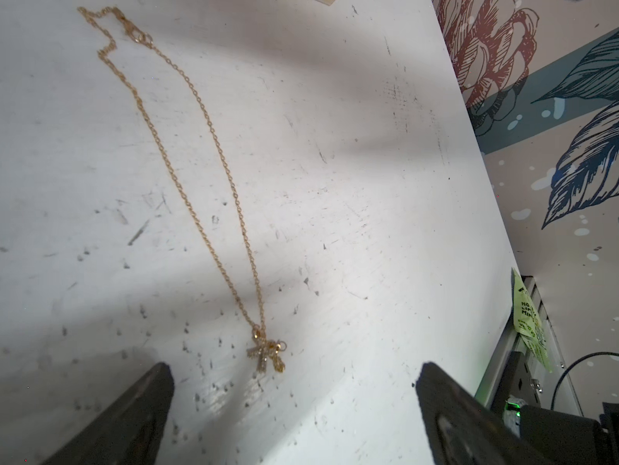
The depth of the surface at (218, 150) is 13 cm.
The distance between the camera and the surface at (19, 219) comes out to 8 cm.
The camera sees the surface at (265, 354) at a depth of 12 cm.
